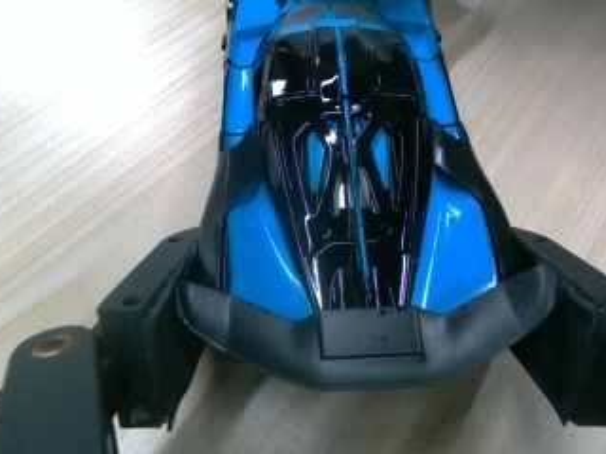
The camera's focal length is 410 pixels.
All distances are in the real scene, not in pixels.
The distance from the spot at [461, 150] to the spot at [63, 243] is 107 mm.
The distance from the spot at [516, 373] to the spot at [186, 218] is 95 mm.
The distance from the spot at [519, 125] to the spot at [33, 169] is 158 mm.
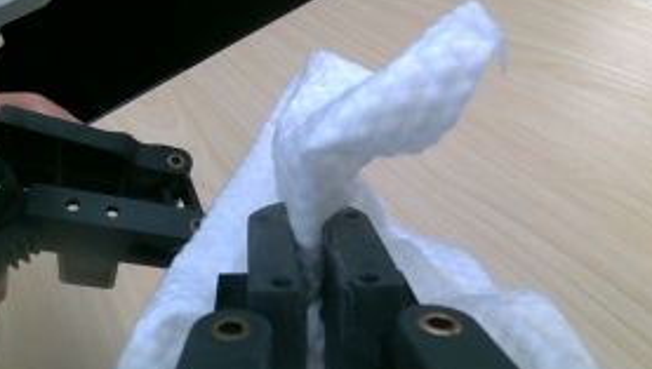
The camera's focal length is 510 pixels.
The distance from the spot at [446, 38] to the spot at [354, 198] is 34 mm.
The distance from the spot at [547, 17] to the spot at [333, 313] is 409 mm.
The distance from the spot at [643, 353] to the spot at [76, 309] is 307 mm.
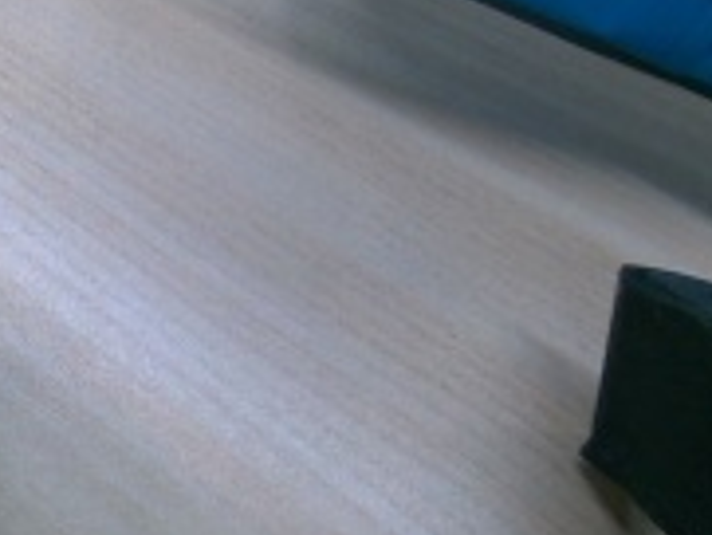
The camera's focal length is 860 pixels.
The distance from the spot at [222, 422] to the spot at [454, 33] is 73 mm.
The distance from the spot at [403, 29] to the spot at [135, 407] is 74 mm.
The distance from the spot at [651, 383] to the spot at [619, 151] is 52 mm.
